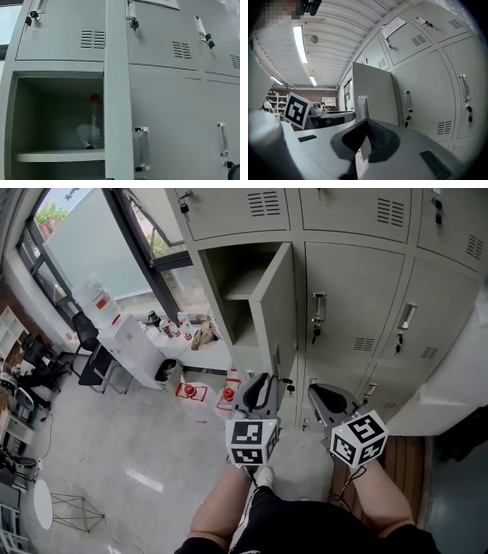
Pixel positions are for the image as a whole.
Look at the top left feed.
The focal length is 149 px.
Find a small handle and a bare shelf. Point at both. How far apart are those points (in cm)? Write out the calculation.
Small handle: at (140, 149), depth: about 35.5 cm
Bare shelf: at (61, 157), depth: about 32.2 cm
Difference across the image: about 18.6 cm
Depth difference = 35.5 - 32.2 = 3.3 cm
Distance = sqrt(difference across the image^2 + depth difference^2) = sqrt(18.6^2 + 3.3^2) = 18.9 cm
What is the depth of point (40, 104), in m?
0.576
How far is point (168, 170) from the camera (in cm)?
36.0
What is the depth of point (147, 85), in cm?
40.3
